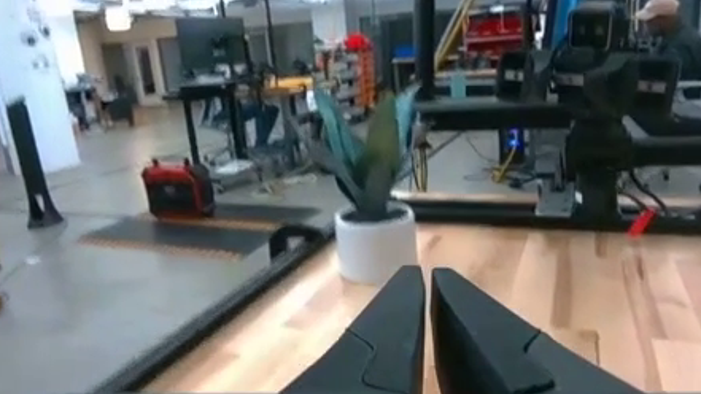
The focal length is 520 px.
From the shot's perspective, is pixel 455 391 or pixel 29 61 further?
pixel 29 61

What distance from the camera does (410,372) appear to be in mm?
63

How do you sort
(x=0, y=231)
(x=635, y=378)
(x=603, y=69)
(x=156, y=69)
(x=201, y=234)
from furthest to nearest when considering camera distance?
(x=156, y=69) > (x=0, y=231) > (x=201, y=234) > (x=603, y=69) > (x=635, y=378)

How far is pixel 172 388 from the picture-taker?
39.9 cm

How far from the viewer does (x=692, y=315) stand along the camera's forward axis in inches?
15.08

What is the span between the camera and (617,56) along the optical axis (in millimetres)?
479

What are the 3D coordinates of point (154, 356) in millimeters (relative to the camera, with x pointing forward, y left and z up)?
(433, 160, -132)

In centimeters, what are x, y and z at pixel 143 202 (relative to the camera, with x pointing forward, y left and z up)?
(362.1, 141.3, -3.9)

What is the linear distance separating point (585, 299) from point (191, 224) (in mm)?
2909

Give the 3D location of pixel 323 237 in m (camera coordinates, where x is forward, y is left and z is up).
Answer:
(0.620, 0.031, -0.049)

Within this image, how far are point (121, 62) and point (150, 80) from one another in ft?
1.004

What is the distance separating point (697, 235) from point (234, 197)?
3.192m

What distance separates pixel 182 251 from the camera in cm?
276.5

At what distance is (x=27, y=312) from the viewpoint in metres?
2.356

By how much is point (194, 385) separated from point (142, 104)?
17.160 ft

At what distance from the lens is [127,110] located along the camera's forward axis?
496.3cm

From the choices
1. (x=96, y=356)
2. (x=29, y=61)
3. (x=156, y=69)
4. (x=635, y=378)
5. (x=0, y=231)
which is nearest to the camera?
(x=635, y=378)

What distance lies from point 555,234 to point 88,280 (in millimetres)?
2561

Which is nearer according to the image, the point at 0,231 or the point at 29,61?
the point at 0,231

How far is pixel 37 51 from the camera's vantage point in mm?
4327

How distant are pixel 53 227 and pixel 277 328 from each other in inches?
135.59

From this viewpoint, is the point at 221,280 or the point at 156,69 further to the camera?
the point at 156,69

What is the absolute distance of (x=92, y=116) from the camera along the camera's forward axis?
16.540 ft
